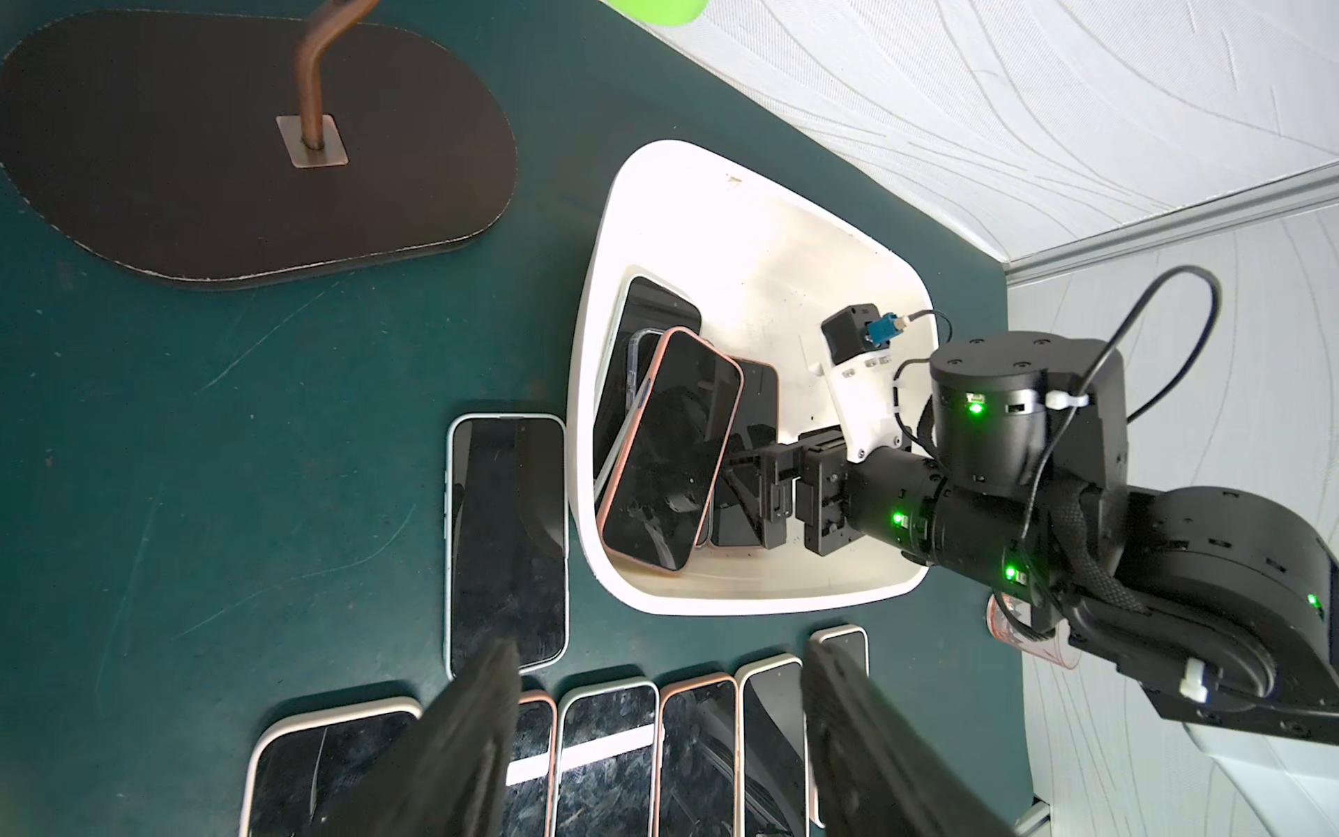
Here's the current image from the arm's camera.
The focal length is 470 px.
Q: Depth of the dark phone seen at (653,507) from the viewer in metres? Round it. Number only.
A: 0.30
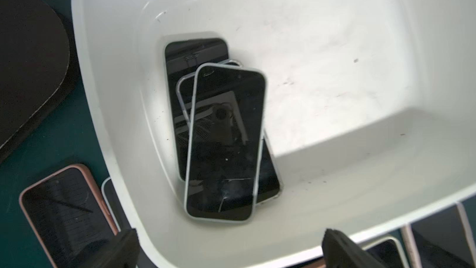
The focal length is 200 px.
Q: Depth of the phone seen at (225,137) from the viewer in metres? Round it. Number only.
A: 0.19
